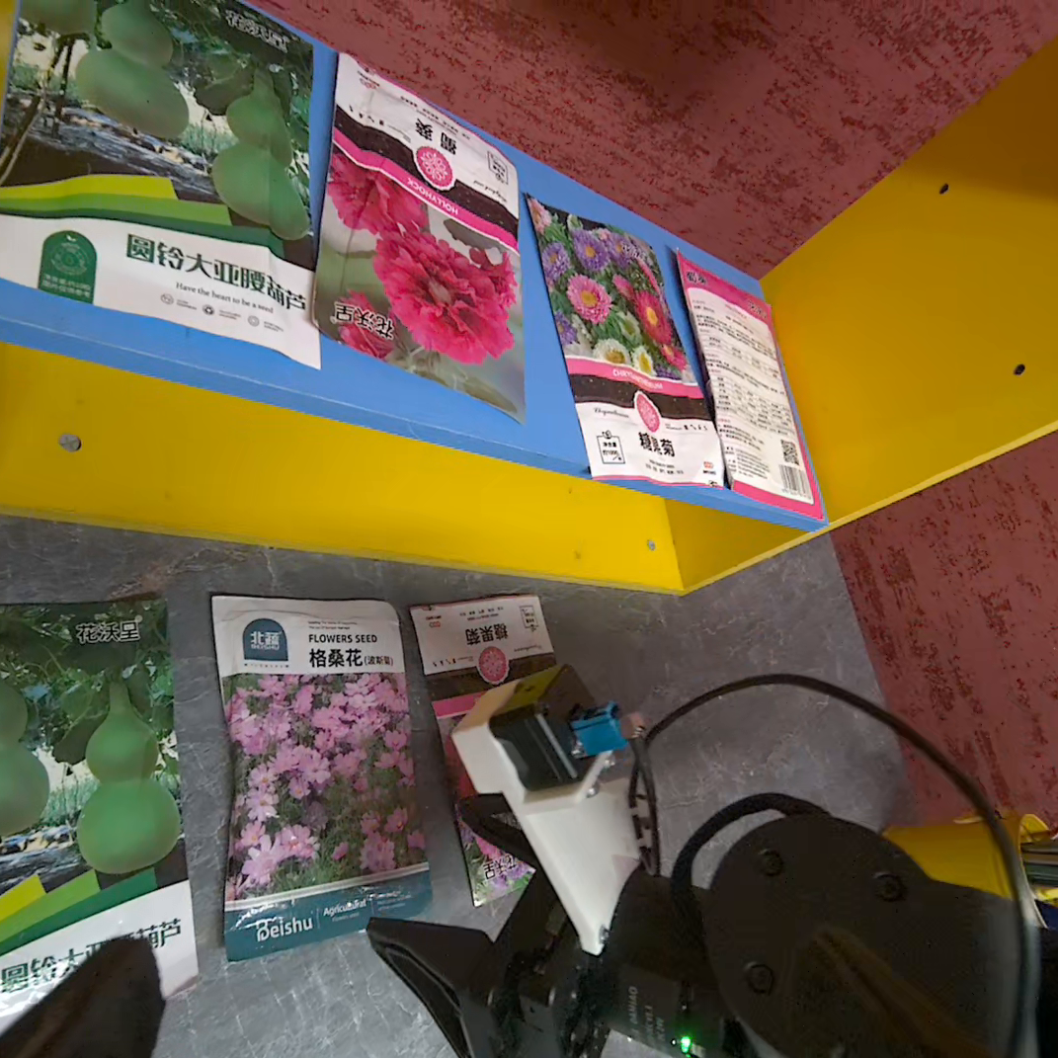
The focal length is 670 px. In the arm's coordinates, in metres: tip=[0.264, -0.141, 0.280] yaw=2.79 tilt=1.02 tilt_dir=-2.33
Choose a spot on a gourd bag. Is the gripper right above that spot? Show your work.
Gourd bag: pixel (24, 812)
Spot straight below the gripper: (157, 931)
Offset right in the image: about -0.062 m
Offset up in the image: about 0.045 m
Image right, in the arm's axes = (cos(yaw), sin(yaw)) = (cos(2.79), sin(2.79)) = (-0.939, 0.344)
Image up, in the arm's axes = (-sin(yaw), cos(yaw)) = (-0.344, -0.939)
Move = offset right * image right + offset up * image up = -0.062 * (-0.939, 0.344) + 0.045 * (-0.344, -0.939) = (0.043, -0.064) m
New position = tip + move = (0.264, -0.141) + (0.043, -0.064) = (0.307, -0.205) m
Distance to move = sqrt(0.043^2 + (-0.064)^2) = 0.077 m
Lined up (within 0.02 m)? 0.077 >= 0.02, so no
